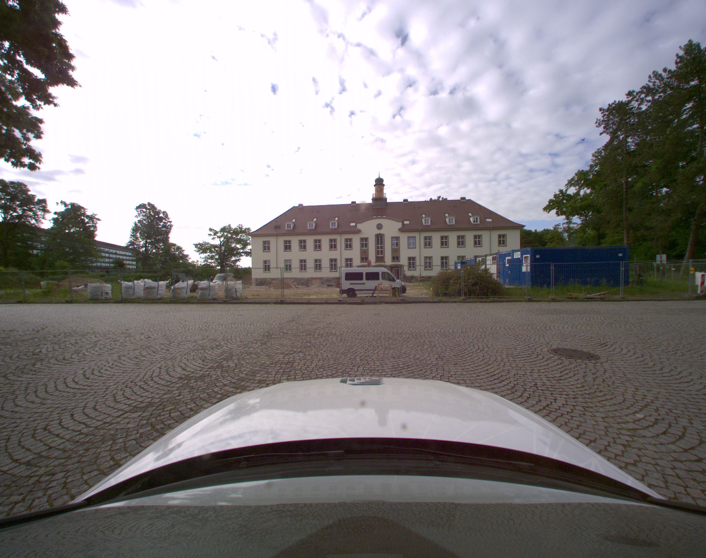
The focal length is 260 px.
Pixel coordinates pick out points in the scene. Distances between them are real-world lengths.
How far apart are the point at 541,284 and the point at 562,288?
120 cm

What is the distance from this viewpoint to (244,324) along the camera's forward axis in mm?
8542

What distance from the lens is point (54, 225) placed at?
6694cm

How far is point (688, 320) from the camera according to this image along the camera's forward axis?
7803 mm

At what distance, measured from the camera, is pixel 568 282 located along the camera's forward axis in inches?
679

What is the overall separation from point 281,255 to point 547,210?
63.3m

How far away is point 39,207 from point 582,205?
405 feet

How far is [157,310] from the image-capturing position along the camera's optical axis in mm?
12669

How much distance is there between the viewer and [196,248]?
255ft

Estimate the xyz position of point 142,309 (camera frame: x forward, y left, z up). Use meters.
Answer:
(13.18, 10.78, -1.57)

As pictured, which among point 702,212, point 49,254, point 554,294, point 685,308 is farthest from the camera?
point 49,254

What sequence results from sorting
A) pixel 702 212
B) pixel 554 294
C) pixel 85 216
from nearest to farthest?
pixel 554 294
pixel 702 212
pixel 85 216

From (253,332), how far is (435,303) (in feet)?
33.2

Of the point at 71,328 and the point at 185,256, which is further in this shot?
the point at 185,256

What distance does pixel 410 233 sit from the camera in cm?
4871

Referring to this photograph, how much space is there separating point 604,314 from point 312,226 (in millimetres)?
47355

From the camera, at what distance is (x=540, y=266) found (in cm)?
1739

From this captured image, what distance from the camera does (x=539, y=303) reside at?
1295 cm

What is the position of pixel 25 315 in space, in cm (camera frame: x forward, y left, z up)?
(1171, 1476, -165)

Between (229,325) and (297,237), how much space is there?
4406cm

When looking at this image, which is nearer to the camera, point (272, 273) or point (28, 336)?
point (28, 336)

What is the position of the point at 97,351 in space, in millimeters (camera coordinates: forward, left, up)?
(5747, 5671, -1594)

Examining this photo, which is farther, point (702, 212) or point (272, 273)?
point (272, 273)
